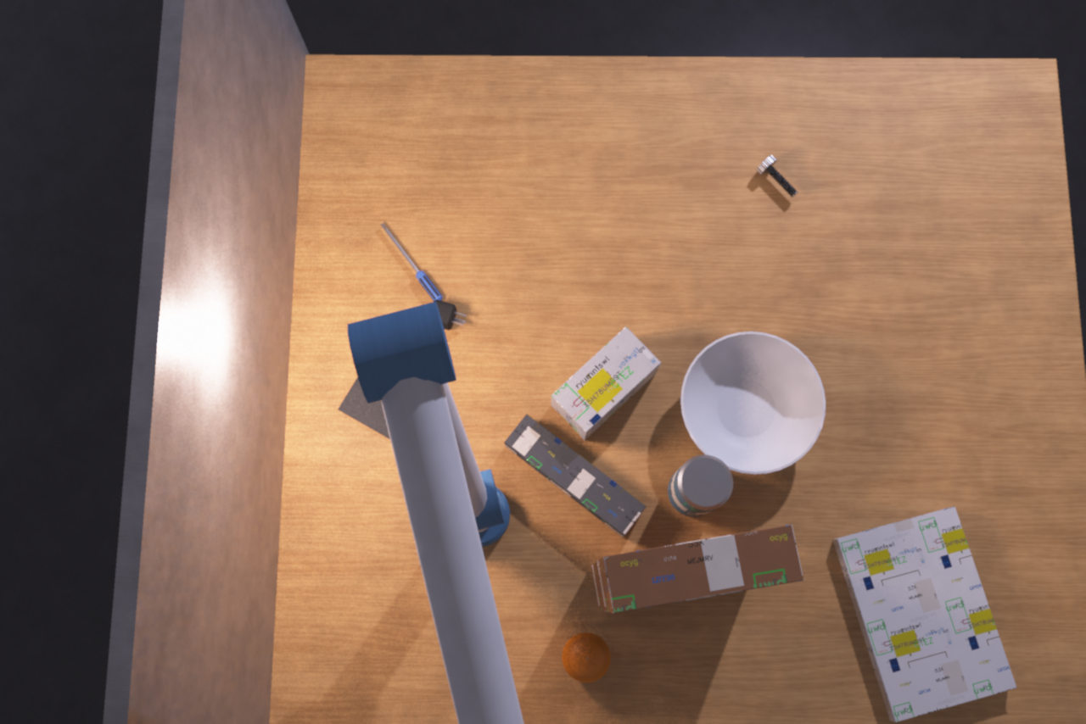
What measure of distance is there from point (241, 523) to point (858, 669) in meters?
0.773

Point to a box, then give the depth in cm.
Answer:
[605,383], 141.2 cm

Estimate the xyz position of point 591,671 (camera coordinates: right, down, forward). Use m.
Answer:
(0.059, 0.374, 1.362)

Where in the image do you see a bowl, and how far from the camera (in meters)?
[752,402], 1.476 meters

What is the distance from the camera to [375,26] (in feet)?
8.484

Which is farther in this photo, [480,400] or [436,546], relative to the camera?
[480,400]

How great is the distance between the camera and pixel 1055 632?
4.655 ft

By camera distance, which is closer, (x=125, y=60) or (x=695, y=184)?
(x=695, y=184)

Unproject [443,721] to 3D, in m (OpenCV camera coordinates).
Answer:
(-0.124, 0.446, 1.399)

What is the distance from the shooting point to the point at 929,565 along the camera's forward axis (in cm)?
141.6

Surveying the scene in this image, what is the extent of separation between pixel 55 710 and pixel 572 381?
1503mm

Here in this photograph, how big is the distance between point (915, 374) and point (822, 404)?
155 millimetres

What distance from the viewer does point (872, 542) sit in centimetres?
142.2

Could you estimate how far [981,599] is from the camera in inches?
55.38

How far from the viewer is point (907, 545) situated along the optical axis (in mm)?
1421

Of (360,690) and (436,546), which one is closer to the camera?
(436,546)

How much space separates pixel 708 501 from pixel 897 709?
0.355m

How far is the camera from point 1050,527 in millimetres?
1445

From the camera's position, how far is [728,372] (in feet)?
4.857
